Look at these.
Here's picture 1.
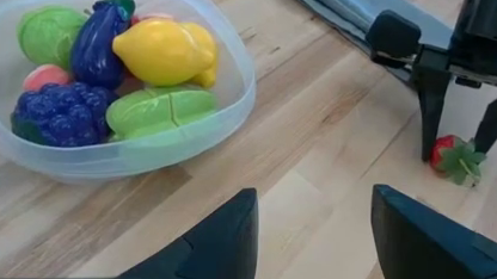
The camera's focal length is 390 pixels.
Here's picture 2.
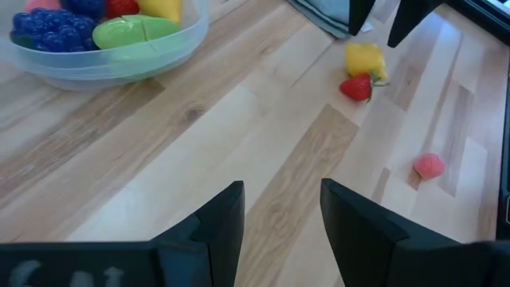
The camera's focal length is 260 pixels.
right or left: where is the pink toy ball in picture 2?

right

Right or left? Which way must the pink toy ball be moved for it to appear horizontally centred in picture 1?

right

